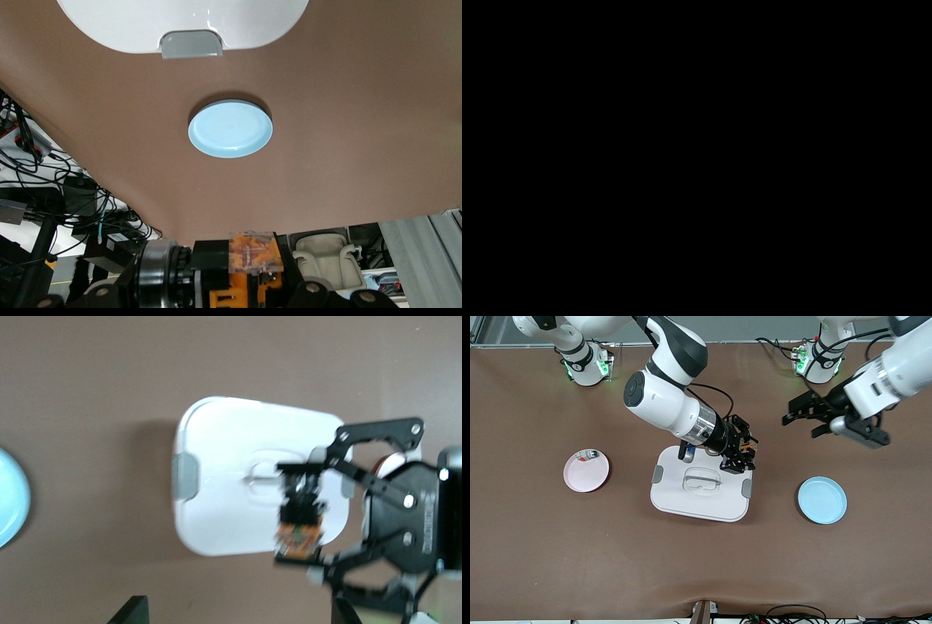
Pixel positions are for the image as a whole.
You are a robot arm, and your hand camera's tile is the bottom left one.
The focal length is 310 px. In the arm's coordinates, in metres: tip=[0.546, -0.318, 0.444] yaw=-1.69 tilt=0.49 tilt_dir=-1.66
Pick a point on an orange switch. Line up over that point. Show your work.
Orange switch: at (299, 536)
Where the gripper would land: (137, 517)
Offset right in the picture ≈ 0.076 m
Offset up in the picture ≈ 0.024 m, ignoring height (the point only appears below the landing spot because of the viewpoint)
Picture right, in the arm's axes = (cos(yaw), sin(yaw)) = (cos(-1.69), sin(-1.69)) = (-0.119, -0.993)
Picture up, in the arm's axes = (-sin(yaw), cos(yaw)) = (0.993, -0.119)
Move = offset right × picture right + offset up × picture up = 0.076 × (-0.119, -0.993) + 0.024 × (0.993, -0.119) = (0.015, -0.078) m
Target = tip + move = (0.546, -0.318) + (0.015, -0.078) = (0.561, -0.396) m
Distance to move = √(0.015² + (-0.078)²) = 0.079 m
Lined up to begin with (within 0.02 m)? 0.079 ≥ 0.02, so no
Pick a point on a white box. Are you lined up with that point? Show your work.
White box: at (232, 485)
Where the gripper would land: (137, 517)
Offset right in the picture ≈ 0.123 m
Offset up in the picture ≈ 0.056 m
Picture right, in the arm's axes = (cos(yaw), sin(yaw)) = (cos(-1.69), sin(-1.69)) = (-0.119, -0.993)
Picture up, in the arm's axes = (-sin(yaw), cos(yaw)) = (0.993, -0.119)
Move = offset right × picture right + offset up × picture up = 0.123 × (-0.119, -0.993) + 0.056 × (0.993, -0.119) = (0.041, -0.129) m
Target = tip + move = (0.546, -0.318) + (0.041, -0.129) = (0.587, -0.447) m
Distance to move = √(0.041² + (-0.129)²) = 0.135 m
Lined up (within 0.02 m)? 0.135 ≥ 0.02, so no
